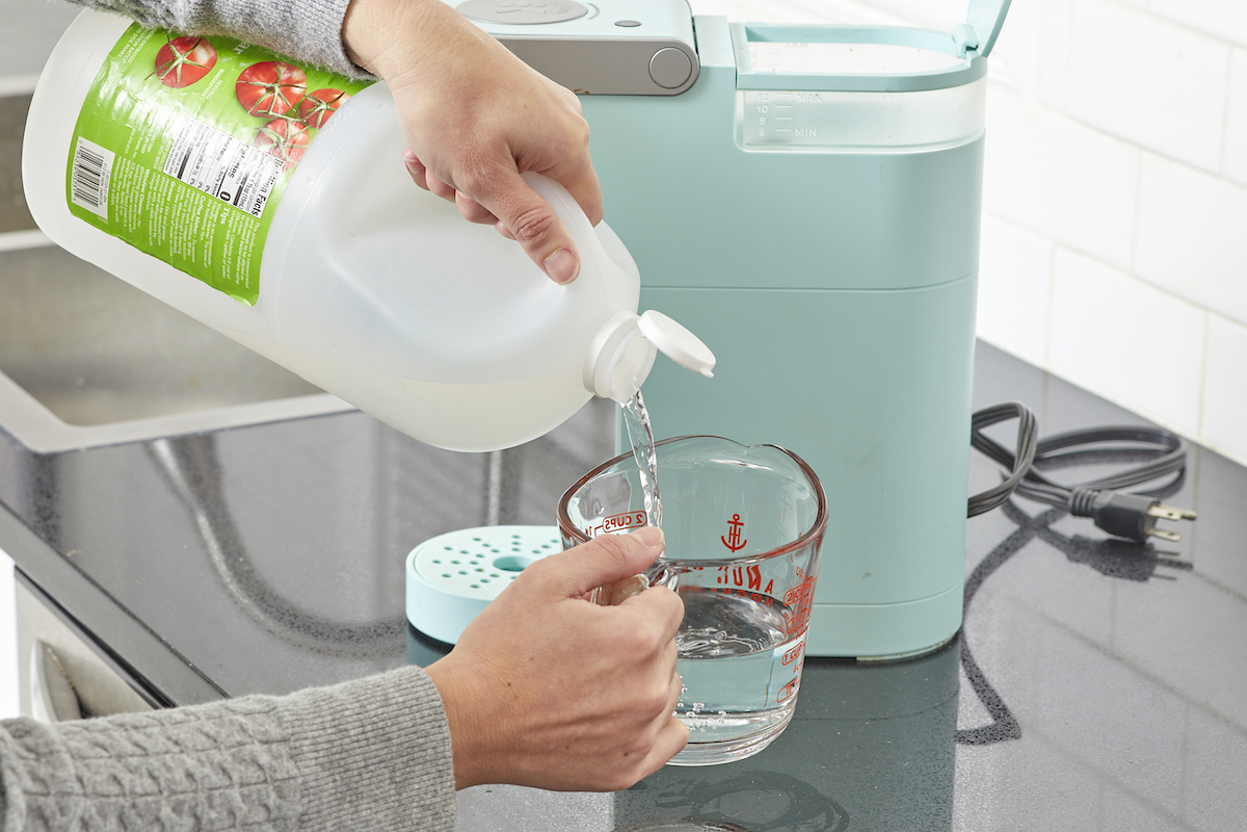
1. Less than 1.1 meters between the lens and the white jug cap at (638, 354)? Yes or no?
yes
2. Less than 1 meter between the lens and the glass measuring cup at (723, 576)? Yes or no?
yes
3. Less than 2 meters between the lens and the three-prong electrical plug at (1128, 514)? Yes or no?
yes
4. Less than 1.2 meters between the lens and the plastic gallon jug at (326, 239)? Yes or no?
yes
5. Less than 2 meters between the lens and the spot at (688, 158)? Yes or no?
yes
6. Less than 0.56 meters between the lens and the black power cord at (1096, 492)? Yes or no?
no
